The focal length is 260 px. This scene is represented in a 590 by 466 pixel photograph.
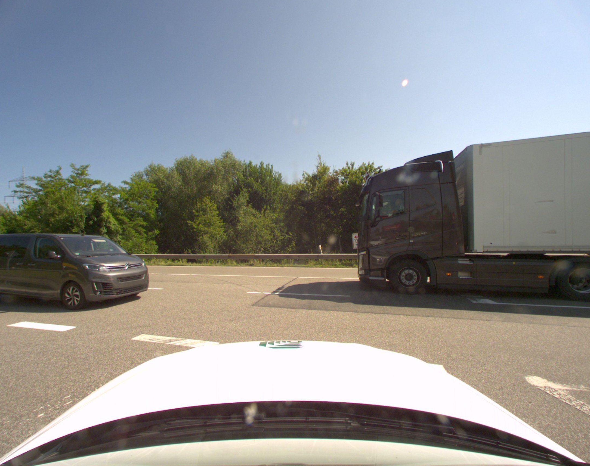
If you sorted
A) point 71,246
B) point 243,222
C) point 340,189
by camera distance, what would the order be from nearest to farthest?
point 71,246 → point 340,189 → point 243,222

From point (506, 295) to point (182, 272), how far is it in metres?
13.2

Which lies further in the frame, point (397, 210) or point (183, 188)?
point (183, 188)

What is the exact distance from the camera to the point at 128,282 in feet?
24.8

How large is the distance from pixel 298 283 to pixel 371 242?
3.02 meters

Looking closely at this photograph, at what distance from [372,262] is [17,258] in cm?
954

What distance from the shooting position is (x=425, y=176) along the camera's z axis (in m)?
7.67

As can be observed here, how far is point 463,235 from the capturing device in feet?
25.7

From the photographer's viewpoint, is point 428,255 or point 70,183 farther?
point 70,183

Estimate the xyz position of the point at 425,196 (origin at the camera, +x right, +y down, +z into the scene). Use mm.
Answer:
(3607, -995, 7636)

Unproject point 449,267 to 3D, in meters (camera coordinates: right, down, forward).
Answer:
(4.14, 0.93, 7.41)

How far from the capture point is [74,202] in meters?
27.9

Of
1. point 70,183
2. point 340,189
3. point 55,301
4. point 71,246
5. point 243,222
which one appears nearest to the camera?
point 55,301

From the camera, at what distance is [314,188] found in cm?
2039

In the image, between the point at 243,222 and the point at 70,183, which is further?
the point at 70,183

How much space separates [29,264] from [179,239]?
34312 mm

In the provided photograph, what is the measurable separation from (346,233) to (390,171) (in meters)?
14.4

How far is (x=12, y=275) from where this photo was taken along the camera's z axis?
248 inches

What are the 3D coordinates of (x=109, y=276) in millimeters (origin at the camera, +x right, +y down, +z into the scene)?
(-5065, 1188, 6836)

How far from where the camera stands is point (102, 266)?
6712 millimetres

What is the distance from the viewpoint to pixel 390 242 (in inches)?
305

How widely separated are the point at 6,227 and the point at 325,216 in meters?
39.9

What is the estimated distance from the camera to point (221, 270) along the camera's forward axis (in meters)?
14.3
